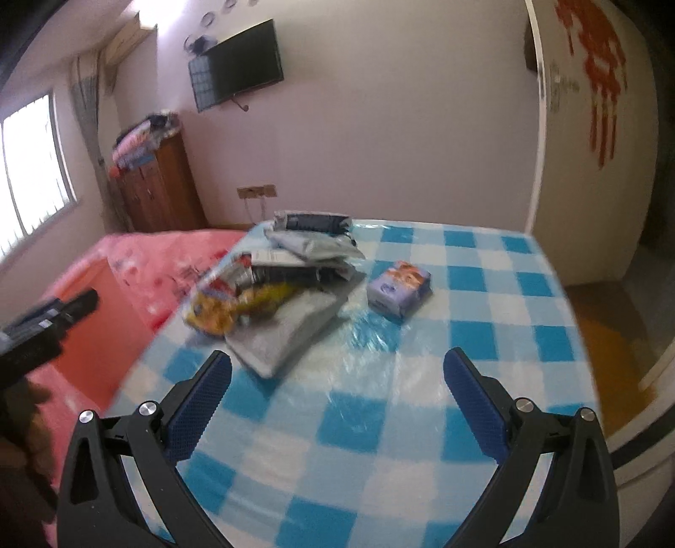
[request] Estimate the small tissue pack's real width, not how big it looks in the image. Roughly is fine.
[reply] 8 cm.
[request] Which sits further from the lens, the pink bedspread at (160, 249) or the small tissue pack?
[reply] The pink bedspread.
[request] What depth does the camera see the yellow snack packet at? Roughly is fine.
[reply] 31 cm.
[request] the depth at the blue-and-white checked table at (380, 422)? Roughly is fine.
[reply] 21 cm.
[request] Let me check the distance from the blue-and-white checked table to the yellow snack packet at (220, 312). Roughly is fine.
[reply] 23 cm.
